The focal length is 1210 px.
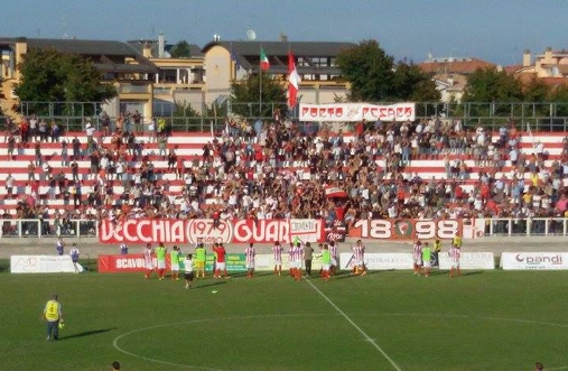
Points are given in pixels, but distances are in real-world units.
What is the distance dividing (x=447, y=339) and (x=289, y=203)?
3081 centimetres

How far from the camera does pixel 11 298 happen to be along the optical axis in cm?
4624

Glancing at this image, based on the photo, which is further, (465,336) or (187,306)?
(187,306)

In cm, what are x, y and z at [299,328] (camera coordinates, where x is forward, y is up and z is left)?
(3877, -460, -50)

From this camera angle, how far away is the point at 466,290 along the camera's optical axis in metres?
48.3

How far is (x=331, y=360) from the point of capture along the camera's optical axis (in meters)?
33.1

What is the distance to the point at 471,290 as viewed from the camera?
48261 mm

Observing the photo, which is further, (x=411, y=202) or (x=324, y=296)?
(x=411, y=202)

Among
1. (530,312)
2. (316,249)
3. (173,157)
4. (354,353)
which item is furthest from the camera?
(173,157)

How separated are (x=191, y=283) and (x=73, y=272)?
22.2ft

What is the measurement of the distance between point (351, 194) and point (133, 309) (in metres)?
26.7

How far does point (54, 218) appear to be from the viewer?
212ft

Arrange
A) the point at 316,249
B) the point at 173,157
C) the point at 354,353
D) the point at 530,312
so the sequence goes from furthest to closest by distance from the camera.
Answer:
the point at 173,157 > the point at 316,249 > the point at 530,312 > the point at 354,353

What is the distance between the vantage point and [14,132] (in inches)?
2818

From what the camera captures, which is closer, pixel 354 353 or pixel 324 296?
pixel 354 353

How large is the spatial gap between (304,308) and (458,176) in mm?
29912

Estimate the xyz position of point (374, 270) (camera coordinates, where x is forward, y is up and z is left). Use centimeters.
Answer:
(5520, -389, -414)

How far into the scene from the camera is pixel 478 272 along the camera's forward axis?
5440 cm

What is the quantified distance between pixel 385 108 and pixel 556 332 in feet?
125

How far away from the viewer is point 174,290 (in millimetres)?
48609

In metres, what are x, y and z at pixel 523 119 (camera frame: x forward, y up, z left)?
(74.85, 4.09, -14.84)

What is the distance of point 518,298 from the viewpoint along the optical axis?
151 feet

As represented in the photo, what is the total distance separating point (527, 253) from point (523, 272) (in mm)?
1589
